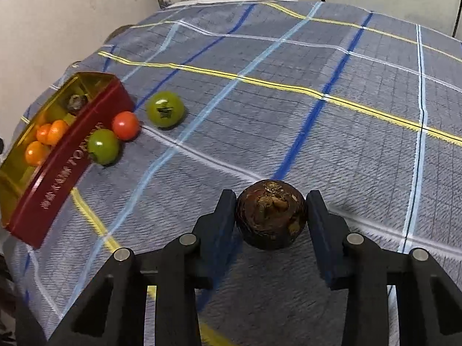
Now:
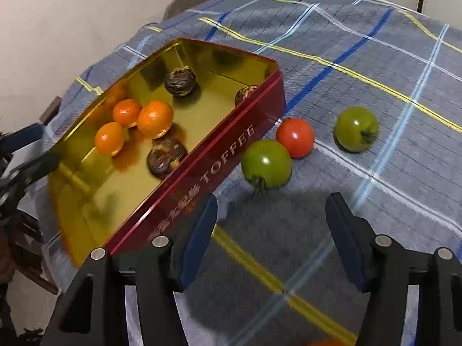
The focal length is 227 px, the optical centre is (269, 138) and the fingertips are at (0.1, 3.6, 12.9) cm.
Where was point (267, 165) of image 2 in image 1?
[99, 146]
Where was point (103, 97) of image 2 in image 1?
[30, 124]
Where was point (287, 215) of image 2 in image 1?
[114, 180]
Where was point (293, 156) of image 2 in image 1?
[122, 138]
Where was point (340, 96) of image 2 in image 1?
[174, 89]
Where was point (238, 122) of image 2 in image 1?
[86, 122]
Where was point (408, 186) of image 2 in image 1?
[207, 147]
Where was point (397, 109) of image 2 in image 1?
[220, 87]
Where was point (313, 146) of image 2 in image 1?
[140, 130]
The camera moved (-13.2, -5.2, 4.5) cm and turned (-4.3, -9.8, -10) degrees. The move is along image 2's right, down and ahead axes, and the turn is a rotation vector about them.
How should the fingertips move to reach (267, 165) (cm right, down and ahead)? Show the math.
In image 1: (99, 146)
Lens distortion: too large to triangulate
Depth by eye ≈ 15.1 cm
Right of the camera = (x - centre x) · depth / focal length = (267 - 269) · 15.1 / 227 = -0.1 cm
Down from the camera = (y - centre y) · depth / focal length = (165 - 138) · 15.1 / 227 = 1.8 cm
Offset = (right, down, depth) - fingertips = (-0.1, 1.8, 15.1) - (0.1, 3.6, 12.9) = (-0.2, -1.8, 2.2) cm
Would the fingertips close on that exact spot? no
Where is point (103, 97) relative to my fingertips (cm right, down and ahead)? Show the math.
In image 1: (30, 124)
Lens distortion: too large to triangulate
Depth by eye ≈ 21.3 cm
Right of the camera ≈ -19.8 cm
Down from the camera ≈ -4.9 cm
Offset = (right, down, depth) - fingertips = (-19.8, -4.9, 21.3) - (0.1, 3.6, 12.9) = (-19.9, -8.5, 8.4) cm
Would the fingertips close on that exact spot? no
